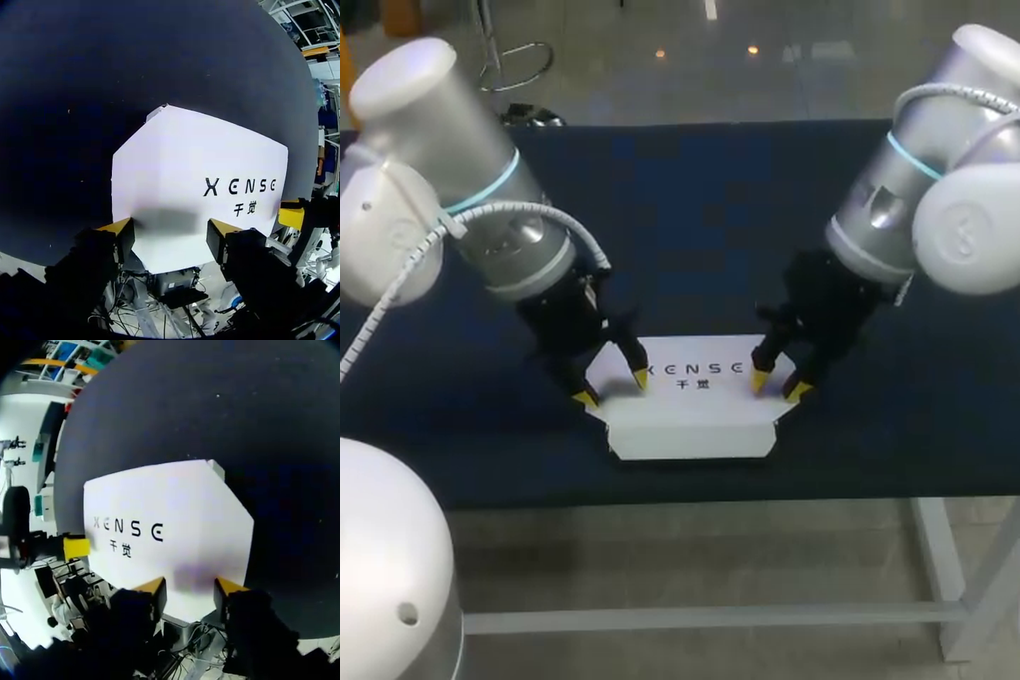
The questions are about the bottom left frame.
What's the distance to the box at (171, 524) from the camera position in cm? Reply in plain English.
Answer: The scene depth at the box at (171, 524) is 11.3 centimetres.
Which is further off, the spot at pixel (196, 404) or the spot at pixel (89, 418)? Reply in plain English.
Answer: In terms of distance to the camera, between the spot at pixel (196, 404) and the spot at pixel (89, 418) the larger belongs to the spot at pixel (89, 418).
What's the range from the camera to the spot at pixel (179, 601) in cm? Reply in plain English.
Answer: As far as I can tell, the spot at pixel (179, 601) is 10.4 centimetres from the camera.
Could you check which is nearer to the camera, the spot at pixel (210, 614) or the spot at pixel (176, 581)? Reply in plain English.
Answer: Between the spot at pixel (210, 614) and the spot at pixel (176, 581), the one closer to the camera is the spot at pixel (176, 581).
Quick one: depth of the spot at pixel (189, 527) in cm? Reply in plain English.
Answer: The spot at pixel (189, 527) has a depth from the camera of 10.5 centimetres.
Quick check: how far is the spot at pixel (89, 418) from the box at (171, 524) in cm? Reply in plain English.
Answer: As the crow flies, the spot at pixel (89, 418) to the box at (171, 524) is 40.1 centimetres.
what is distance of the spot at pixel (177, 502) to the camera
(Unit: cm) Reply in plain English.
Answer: The spot at pixel (177, 502) has a depth from the camera of 11.0 centimetres.
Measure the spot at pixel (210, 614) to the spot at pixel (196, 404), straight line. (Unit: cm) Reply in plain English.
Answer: Measured in 3D, the distance from the spot at pixel (210, 614) to the spot at pixel (196, 404) is 25.4 centimetres.
